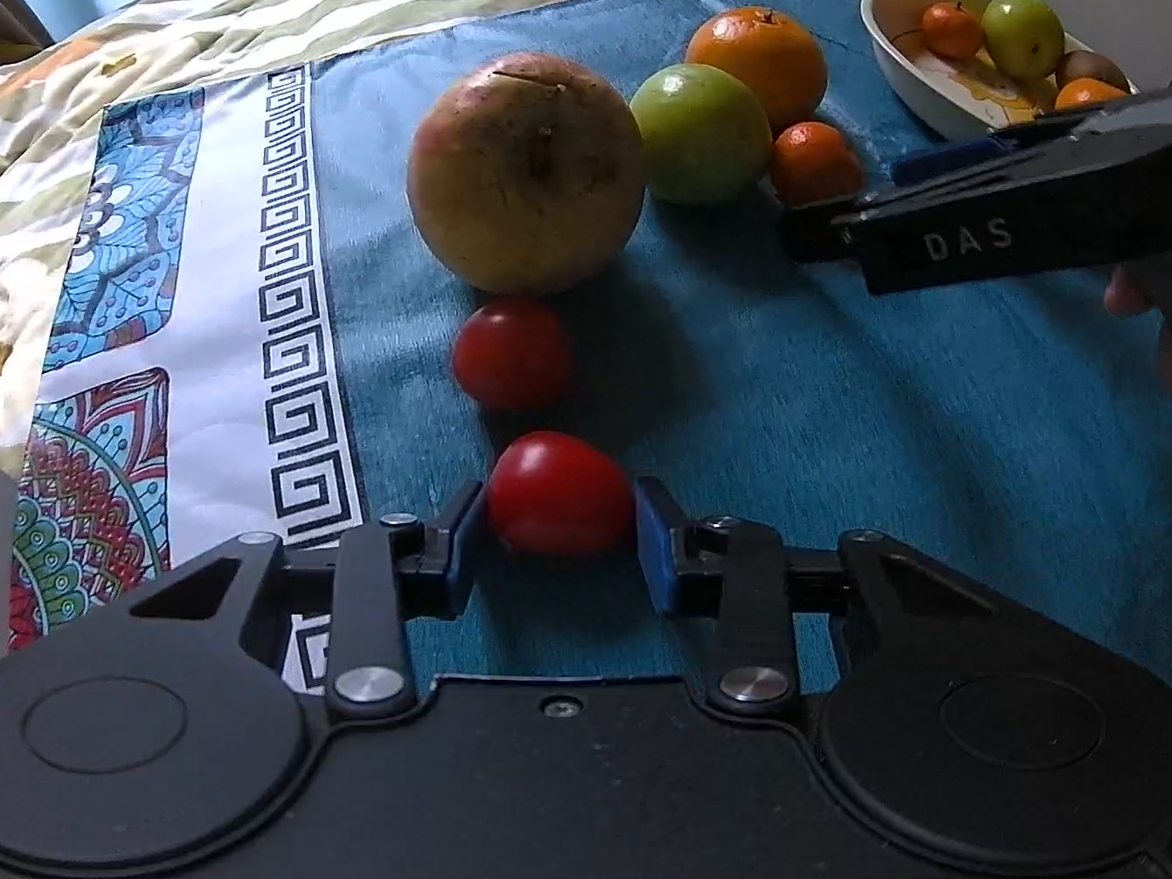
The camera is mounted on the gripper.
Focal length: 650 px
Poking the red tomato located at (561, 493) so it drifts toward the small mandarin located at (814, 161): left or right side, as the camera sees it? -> left
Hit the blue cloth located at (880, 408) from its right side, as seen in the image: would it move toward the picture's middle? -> yes
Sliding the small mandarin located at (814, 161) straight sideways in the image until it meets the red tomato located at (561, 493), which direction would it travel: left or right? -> left
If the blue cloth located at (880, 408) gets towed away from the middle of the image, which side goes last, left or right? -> left
